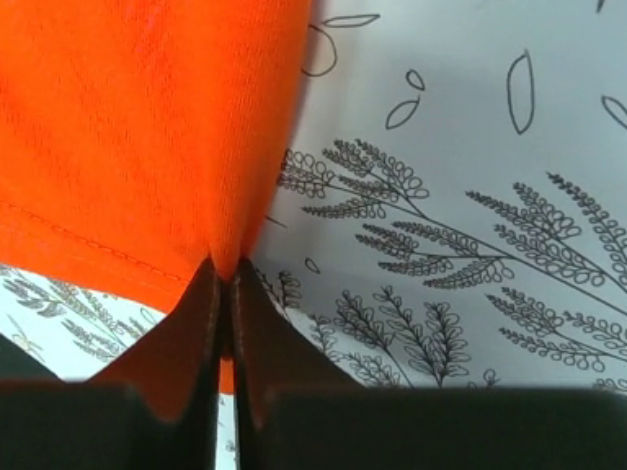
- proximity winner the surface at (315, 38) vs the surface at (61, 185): the surface at (315, 38)
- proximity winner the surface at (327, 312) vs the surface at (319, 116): the surface at (319, 116)
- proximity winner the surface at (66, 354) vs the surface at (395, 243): the surface at (395, 243)
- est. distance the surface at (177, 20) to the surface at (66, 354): 5.8 inches
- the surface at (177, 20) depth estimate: 4.5 inches
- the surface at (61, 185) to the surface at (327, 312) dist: 2.9 inches
